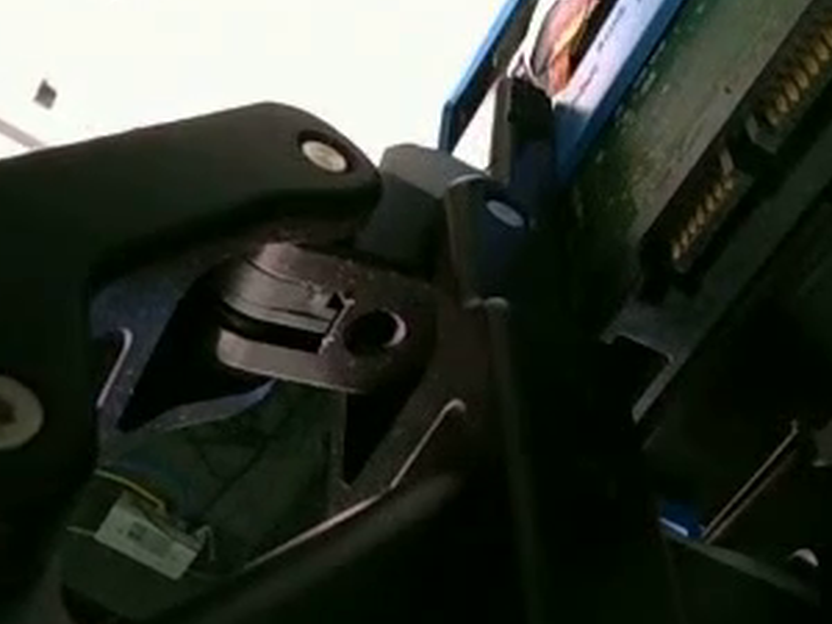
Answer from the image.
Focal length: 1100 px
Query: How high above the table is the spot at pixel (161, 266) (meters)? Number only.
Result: 0.340
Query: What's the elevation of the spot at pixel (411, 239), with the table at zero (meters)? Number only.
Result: 0.313
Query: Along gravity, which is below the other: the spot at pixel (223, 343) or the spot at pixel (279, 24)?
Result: spot at pixel (279, 24)
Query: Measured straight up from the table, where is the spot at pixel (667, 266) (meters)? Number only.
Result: 0.317
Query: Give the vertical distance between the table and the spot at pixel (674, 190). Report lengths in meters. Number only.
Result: 0.314
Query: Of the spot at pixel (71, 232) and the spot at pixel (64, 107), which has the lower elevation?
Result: spot at pixel (64, 107)
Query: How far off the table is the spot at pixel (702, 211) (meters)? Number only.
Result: 0.317
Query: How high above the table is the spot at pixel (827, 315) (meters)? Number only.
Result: 0.320
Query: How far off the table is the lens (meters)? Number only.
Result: 0.416
